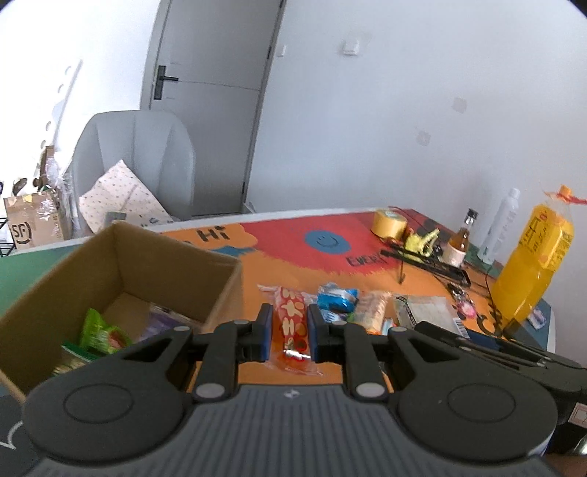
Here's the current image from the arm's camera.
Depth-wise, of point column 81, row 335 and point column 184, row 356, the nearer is point column 184, row 356.
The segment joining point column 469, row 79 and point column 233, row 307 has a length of 1029 mm.
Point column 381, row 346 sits 92 mm from the camera.
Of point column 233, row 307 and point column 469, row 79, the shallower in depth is point column 233, row 307.
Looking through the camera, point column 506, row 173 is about 648 mm away.
